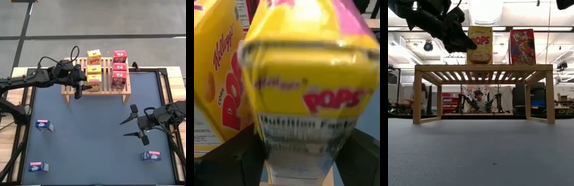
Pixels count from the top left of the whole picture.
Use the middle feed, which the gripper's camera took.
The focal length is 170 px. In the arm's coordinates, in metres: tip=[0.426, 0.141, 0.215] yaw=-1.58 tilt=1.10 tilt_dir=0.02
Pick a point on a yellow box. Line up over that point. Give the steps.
Yellow box: pixel (315, 98)
Spot straight below the gripper: (298, 123)
Offset right in the image ≈ 0.003 m
Offset up in the image ≈ -0.027 m (measured in the arm's xy plane; from this camera angle, the point appears above the landing spot)
Image right, in the arm's axes = (cos(yaw), sin(yaw)) = (cos(-1.58), sin(-1.58)) = (-0.009, -1.000)
Image up, in the arm's axes = (-sin(yaw), cos(yaw)) = (1.000, -0.009)
Move = offset right × image right + offset up × image up = 0.003 × (-0.009, -1.000) + (-0.027) × (1.000, -0.009) = (-0.027, -0.003) m
Target = tip + move = (0.426, 0.141) + (-0.027, -0.003) = (0.399, 0.138) m
Distance to move = √((-0.027)² + (-0.003)²) = 0.027 m
Lined up to begin with (within 0.02 m)? 0.027 ≥ 0.02, so no
